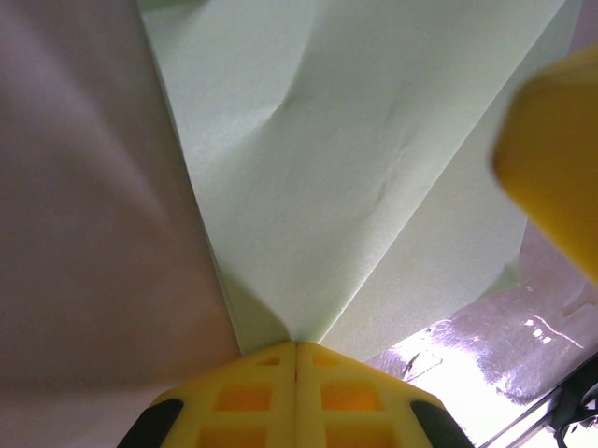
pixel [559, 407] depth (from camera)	9.3 inches
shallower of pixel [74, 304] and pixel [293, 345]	pixel [74, 304]
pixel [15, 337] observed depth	2.4 inches
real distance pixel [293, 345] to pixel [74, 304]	1.9 inches
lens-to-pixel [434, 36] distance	2.8 inches
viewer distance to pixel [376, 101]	2.8 inches
